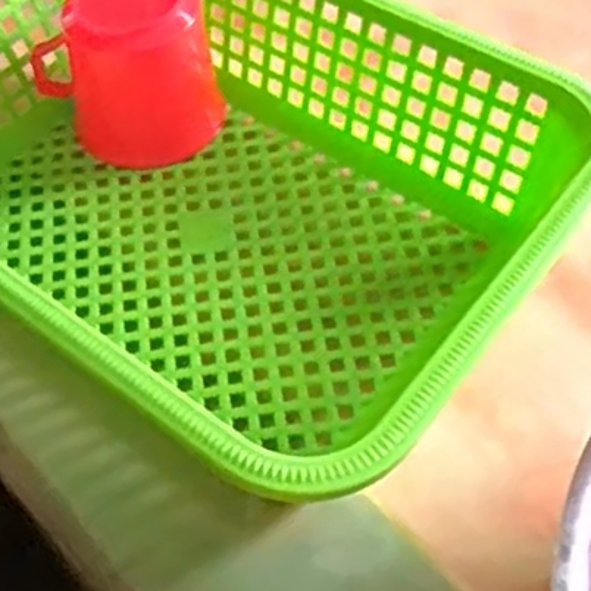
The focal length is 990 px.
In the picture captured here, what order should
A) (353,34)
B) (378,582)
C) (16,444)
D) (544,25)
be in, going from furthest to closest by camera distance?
(544,25) > (353,34) > (16,444) > (378,582)

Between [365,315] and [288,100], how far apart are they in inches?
5.18

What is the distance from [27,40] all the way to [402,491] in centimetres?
28.8

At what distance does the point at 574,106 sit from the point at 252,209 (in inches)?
6.04

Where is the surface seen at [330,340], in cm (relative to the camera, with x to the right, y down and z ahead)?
(1.5, 1.9, 42.4)

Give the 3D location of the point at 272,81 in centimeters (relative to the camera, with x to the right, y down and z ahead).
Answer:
(-1.2, -10.9, 49.8)

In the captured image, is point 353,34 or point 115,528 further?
point 353,34

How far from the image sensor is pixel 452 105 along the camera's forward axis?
43.8cm

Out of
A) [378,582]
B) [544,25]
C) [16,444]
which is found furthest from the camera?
[544,25]

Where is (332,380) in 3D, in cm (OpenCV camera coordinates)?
(1.5, 3.5, 41.5)

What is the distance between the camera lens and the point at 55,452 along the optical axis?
0.40 meters

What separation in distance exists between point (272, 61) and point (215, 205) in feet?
0.27

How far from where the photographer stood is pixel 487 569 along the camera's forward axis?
14.98 inches

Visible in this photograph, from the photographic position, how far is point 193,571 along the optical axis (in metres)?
0.37

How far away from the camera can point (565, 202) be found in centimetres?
37.0

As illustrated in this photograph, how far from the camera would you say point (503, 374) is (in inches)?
16.54

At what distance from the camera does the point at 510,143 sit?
43.1cm

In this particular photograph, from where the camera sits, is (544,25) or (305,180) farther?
(544,25)

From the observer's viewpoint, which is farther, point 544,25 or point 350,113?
point 544,25

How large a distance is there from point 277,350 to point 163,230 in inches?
3.40

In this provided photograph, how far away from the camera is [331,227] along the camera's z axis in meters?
0.46

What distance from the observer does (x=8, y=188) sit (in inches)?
18.81

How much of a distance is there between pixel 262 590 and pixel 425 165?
0.21 metres
